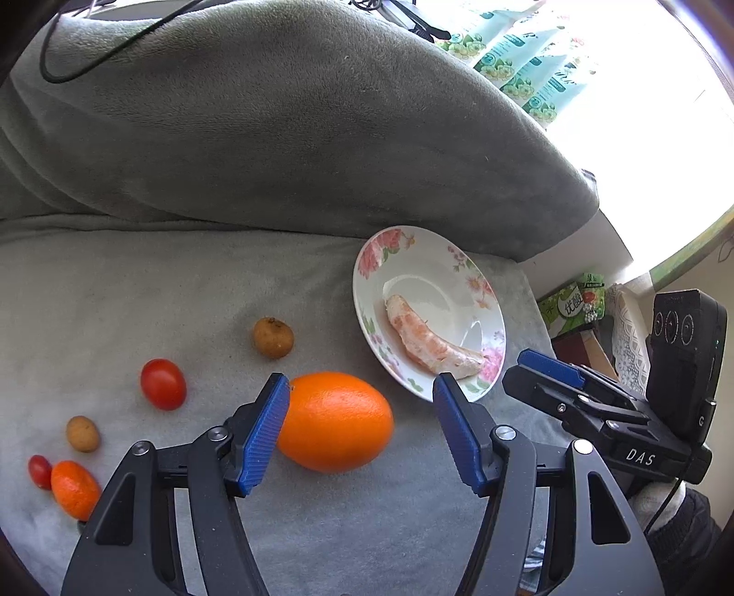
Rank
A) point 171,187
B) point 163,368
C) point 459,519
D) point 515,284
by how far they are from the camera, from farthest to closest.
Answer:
point 515,284, point 459,519, point 171,187, point 163,368

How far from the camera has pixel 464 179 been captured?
0.769 feet

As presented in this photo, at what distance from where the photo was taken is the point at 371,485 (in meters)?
0.182

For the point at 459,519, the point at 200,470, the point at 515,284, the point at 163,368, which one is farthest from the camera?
the point at 515,284

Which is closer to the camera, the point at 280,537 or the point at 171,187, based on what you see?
the point at 280,537

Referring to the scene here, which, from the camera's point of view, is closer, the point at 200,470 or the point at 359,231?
the point at 200,470

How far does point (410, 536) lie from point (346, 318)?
197 mm

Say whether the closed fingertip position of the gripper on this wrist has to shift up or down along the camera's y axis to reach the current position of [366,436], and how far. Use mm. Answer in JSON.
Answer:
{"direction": "down", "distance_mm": 39}

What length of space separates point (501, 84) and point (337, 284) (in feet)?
1.256

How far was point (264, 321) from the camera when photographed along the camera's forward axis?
0.185 meters

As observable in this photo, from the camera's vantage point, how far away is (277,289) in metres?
0.221

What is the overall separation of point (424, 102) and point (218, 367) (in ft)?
0.753

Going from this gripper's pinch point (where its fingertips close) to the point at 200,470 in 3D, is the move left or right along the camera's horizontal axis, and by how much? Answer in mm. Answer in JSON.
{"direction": "left", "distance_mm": 43}

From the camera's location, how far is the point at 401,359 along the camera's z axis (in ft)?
0.738

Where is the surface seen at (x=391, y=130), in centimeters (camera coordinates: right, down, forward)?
(2.0, -12.1, 16.9)

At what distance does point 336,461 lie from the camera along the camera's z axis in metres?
0.140

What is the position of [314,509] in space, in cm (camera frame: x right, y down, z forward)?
(-3.3, 14.3, 15.8)

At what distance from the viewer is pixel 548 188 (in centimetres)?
25.5

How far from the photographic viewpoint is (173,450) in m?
0.065

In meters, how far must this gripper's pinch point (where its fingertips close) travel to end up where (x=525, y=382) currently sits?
0.092

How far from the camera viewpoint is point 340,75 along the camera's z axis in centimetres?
11.8

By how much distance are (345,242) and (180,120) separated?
0.630ft

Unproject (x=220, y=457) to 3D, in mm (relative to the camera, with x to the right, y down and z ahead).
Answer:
(-41, 45, 66)

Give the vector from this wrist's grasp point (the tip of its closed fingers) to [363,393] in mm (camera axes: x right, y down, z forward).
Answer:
(1, 17, 27)

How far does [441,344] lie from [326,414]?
0.401 feet

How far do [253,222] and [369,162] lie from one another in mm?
110

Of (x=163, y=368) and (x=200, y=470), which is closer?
(x=200, y=470)
